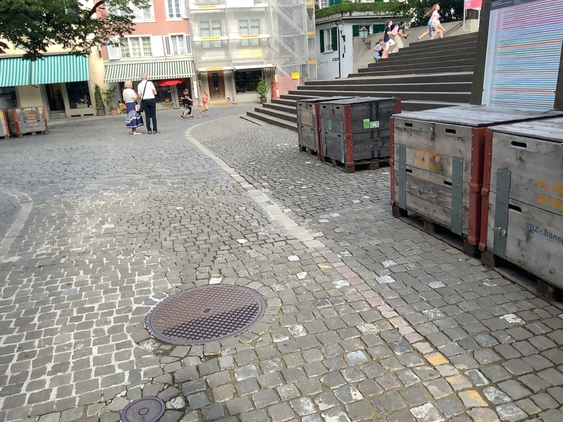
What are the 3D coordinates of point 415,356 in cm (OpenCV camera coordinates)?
(69, 72, 231)

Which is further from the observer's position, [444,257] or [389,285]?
[444,257]

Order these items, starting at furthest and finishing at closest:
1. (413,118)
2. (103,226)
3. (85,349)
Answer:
(103,226), (413,118), (85,349)

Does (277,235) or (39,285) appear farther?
(277,235)

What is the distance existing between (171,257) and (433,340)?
2189 millimetres

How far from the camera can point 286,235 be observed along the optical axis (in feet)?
13.8

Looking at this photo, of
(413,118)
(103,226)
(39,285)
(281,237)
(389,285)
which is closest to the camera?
(389,285)

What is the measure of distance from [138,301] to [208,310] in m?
0.52

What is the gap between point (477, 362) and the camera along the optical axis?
2.23 metres

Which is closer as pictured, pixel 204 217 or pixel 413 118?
pixel 413 118

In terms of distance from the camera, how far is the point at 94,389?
223 centimetres

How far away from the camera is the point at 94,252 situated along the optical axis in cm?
397

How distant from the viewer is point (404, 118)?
13.0 ft

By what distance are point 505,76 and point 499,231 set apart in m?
1.85

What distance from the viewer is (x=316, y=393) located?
210cm

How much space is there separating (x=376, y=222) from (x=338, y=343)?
2.05 m

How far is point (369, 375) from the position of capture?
219cm

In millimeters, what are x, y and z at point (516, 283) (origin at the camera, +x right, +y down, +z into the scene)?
(1502, 452, 2920)

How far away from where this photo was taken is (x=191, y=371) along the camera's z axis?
91.5 inches

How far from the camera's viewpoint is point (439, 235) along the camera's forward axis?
3.79m

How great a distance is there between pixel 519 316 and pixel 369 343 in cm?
86

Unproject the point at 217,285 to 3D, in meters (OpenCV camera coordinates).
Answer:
(-0.41, 0.52, 3.23)

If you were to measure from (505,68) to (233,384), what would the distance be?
3671mm
